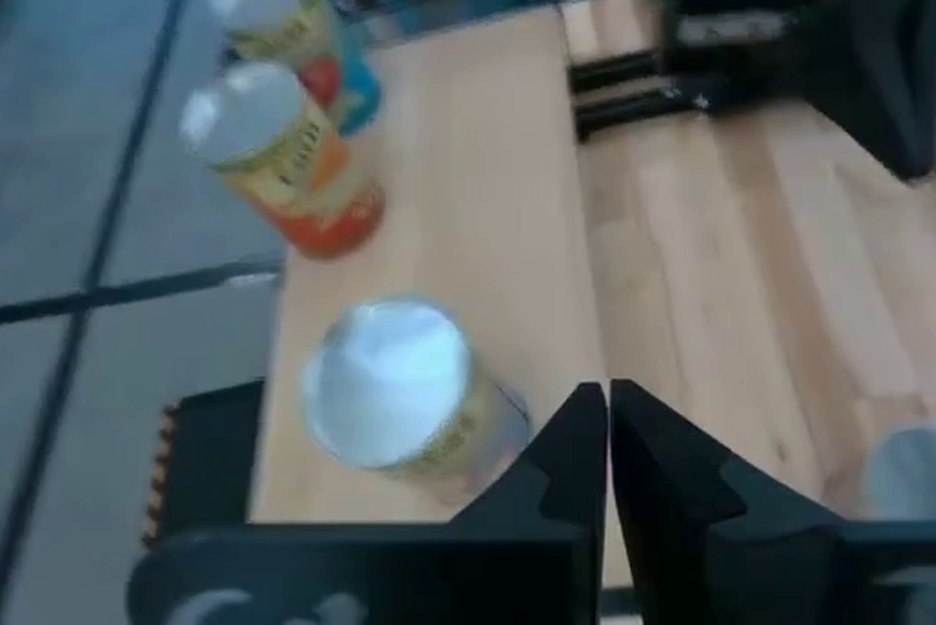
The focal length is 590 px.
- What does the can near (263, 136) measure across? Use centimeters.
- 5.8 centimeters.
- what is distance of the can near (263, 136) to the camera
Use centimeters.
- 28.1 centimeters.
